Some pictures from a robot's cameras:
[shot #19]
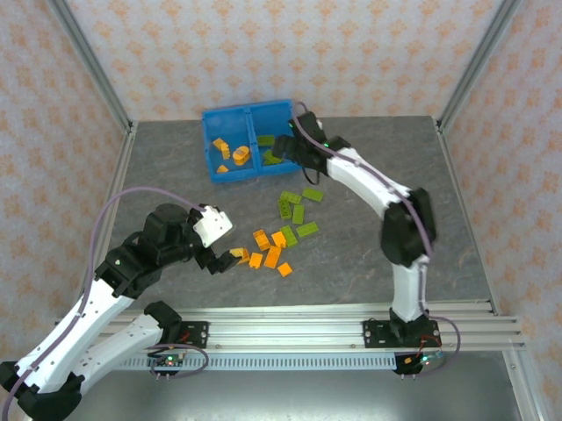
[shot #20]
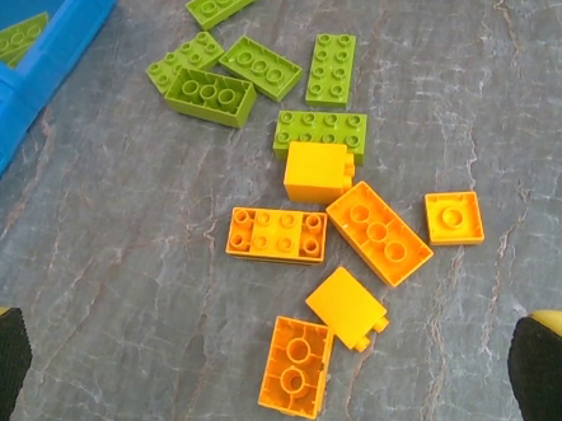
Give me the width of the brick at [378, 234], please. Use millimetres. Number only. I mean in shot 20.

35

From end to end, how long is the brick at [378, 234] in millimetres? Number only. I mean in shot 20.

65

